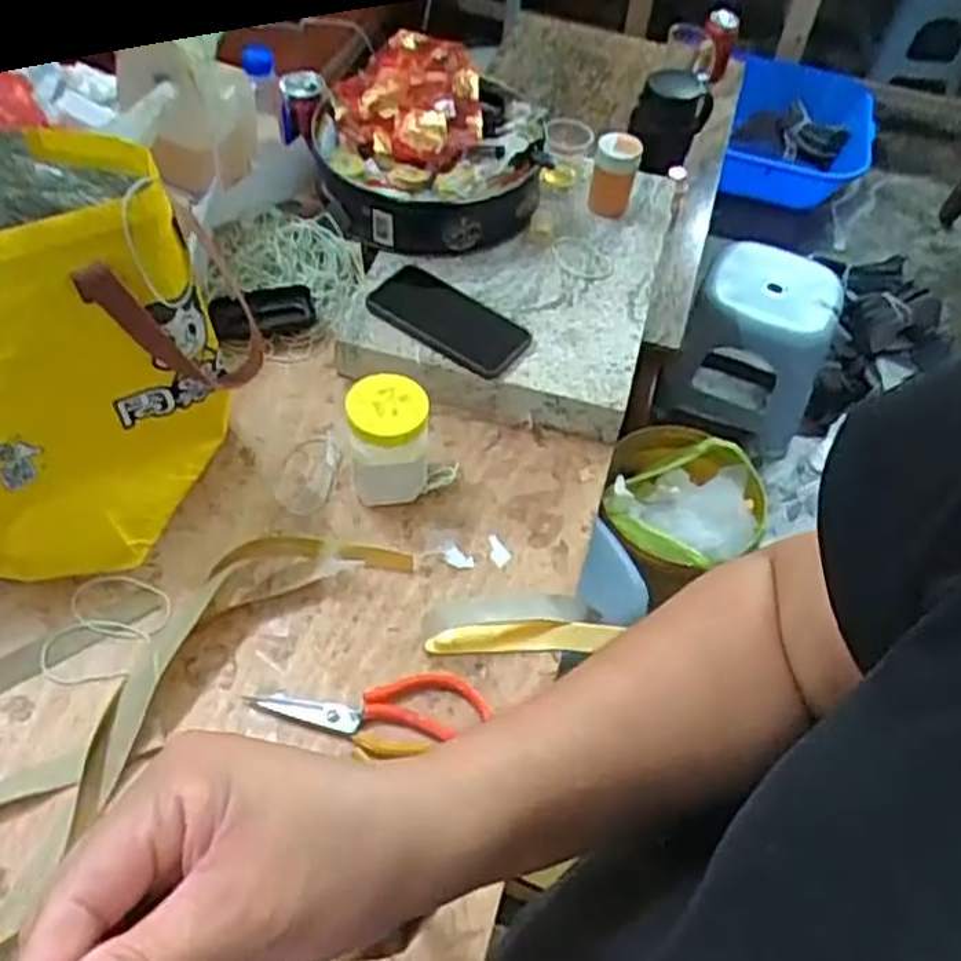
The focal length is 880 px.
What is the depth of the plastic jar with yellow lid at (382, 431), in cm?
79.6
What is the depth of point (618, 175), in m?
0.985
